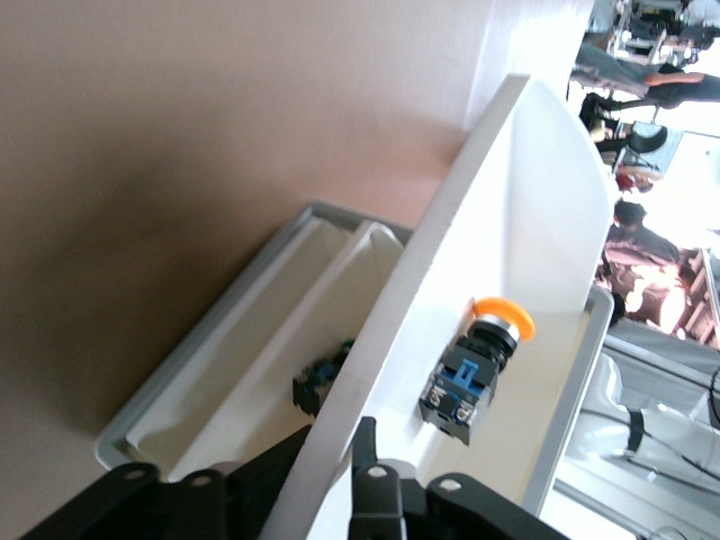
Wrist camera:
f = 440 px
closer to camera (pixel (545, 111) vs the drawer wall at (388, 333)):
The drawer wall at (388, 333).
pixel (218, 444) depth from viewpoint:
11.7 inches.
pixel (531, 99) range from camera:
9.2 inches.
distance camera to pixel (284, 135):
15.0 inches.
